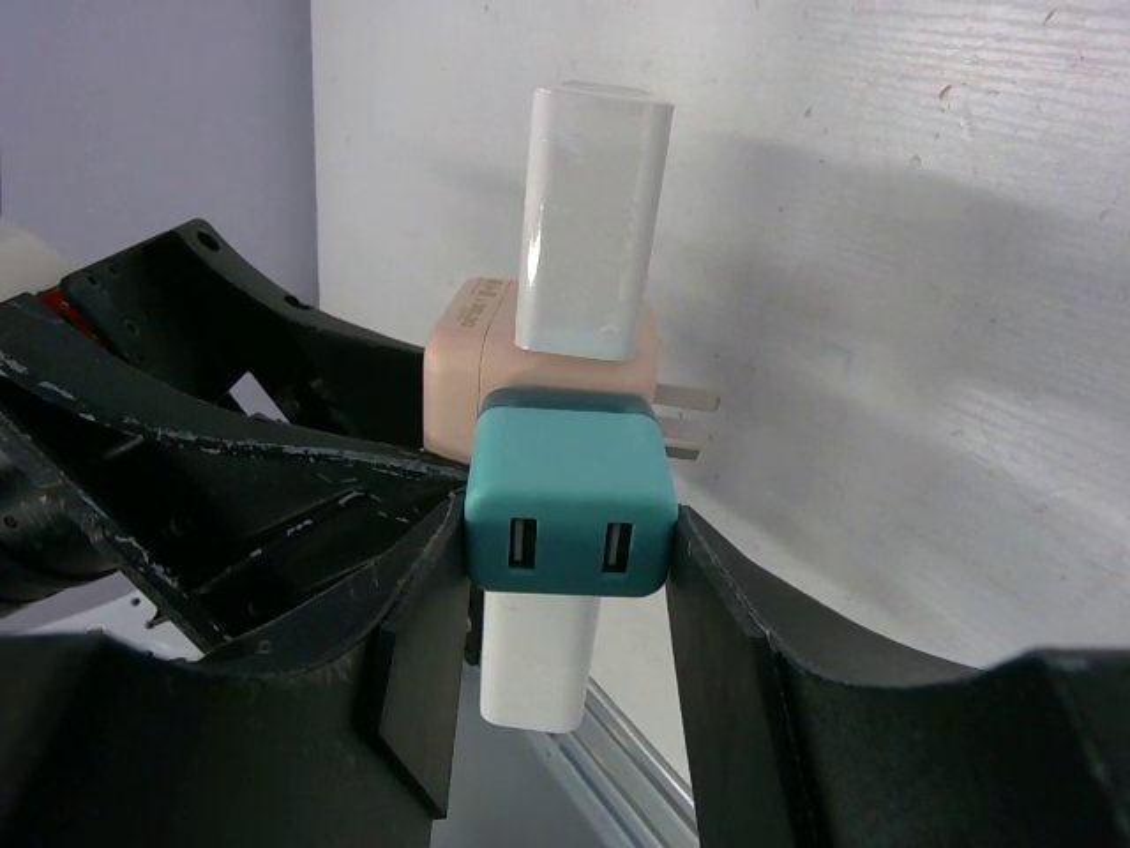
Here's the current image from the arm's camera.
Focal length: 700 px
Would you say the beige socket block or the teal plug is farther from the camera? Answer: beige socket block
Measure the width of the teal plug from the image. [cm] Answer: 3.8
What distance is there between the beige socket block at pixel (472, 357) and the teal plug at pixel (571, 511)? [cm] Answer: 5.5
